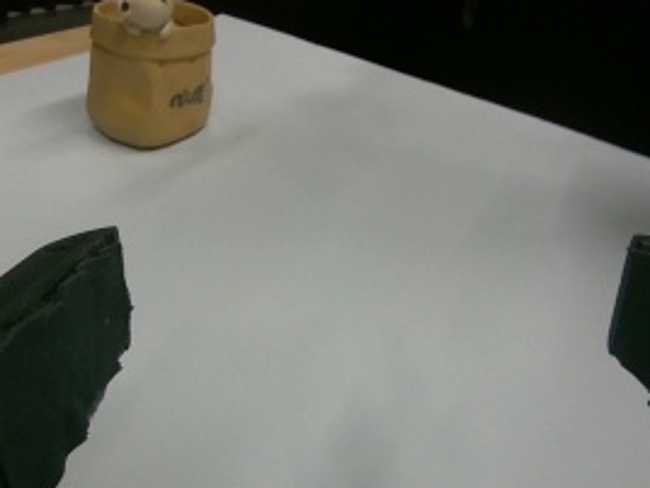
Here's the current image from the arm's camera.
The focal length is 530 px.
Input: Work out how far the pot @ (151, 74) is from the camera's viewpoint. Measure in metres.
Output: 0.318
Input: Work out how far the spot at (554, 88) is from the camera's viewpoint. Measure in metres.
Output: 0.547
Input: Work out how far the spot at (413, 370) is from the camera's viewpoint. Measure in metres.
Output: 0.240
Input: Work out how far the spot at (343, 360) is from the camera's viewpoint. Measure in metres.
Output: 0.237
